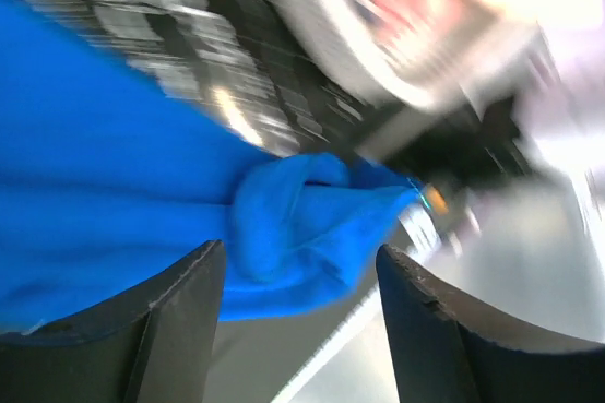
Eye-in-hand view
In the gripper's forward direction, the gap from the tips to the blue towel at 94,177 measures 117 mm.
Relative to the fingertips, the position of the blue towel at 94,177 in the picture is higher.
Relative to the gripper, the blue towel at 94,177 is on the left.
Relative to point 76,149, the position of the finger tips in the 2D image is lower.
